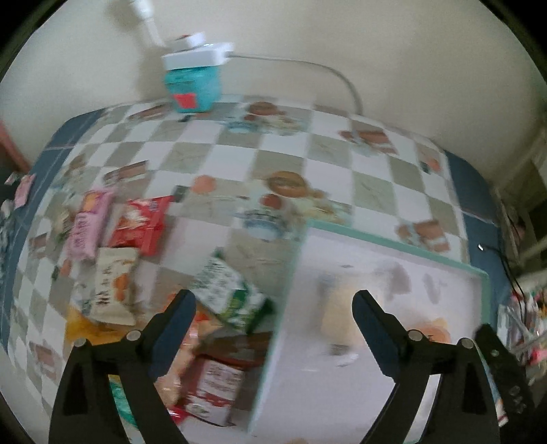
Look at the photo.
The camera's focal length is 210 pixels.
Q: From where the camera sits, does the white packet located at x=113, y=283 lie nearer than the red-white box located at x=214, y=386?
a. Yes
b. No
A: b
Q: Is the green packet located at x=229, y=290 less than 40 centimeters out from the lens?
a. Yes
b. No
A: a
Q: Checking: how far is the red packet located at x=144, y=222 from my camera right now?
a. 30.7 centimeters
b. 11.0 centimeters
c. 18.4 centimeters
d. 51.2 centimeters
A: c
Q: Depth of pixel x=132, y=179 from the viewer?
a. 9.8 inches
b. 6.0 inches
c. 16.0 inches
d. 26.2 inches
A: a
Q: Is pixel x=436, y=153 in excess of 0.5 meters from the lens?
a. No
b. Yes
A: a
